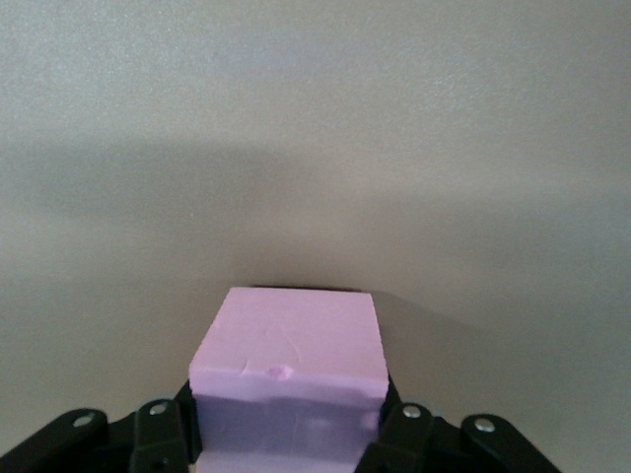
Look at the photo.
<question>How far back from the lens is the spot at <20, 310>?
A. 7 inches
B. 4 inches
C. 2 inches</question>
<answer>A</answer>
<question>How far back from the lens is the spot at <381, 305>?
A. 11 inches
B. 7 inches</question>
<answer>B</answer>
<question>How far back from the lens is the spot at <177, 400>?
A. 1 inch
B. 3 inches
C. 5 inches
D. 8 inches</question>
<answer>C</answer>
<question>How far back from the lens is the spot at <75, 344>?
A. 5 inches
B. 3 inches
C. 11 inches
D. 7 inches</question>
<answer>D</answer>
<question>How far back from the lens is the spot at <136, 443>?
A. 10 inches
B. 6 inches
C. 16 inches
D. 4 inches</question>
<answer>D</answer>
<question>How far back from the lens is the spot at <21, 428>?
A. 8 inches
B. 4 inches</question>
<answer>A</answer>
